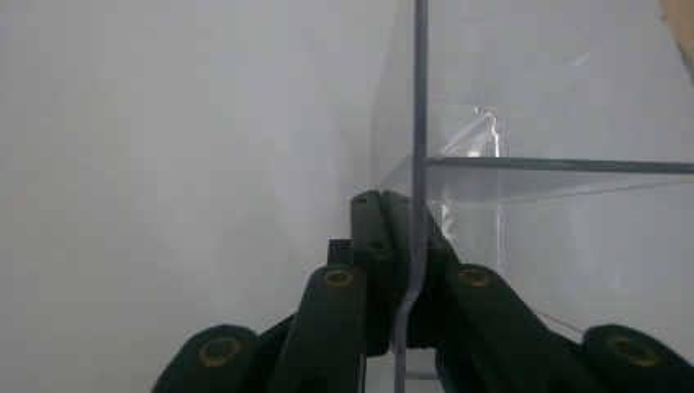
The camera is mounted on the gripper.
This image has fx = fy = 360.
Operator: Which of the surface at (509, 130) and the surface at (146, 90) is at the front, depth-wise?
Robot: The surface at (146, 90)
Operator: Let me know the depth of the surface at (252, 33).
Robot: Approx. 17.4 centimetres
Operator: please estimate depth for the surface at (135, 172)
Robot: Approx. 15.7 centimetres
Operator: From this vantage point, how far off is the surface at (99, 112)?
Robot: Approx. 15.7 centimetres
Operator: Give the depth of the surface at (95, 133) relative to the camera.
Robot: Approx. 15.6 centimetres
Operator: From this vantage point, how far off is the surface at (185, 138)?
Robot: Approx. 16.2 centimetres
